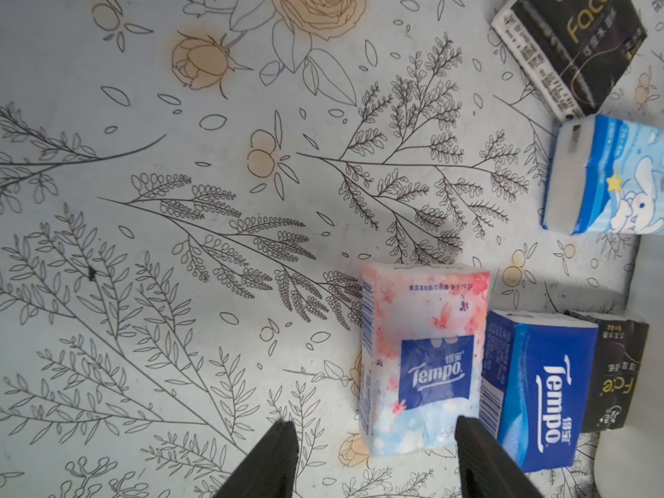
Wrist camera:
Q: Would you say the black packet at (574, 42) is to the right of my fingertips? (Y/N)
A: Y
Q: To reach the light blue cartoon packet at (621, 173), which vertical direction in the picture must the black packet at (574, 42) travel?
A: down
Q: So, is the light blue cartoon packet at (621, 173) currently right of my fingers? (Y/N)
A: Y
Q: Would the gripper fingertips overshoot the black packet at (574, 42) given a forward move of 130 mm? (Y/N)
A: Y
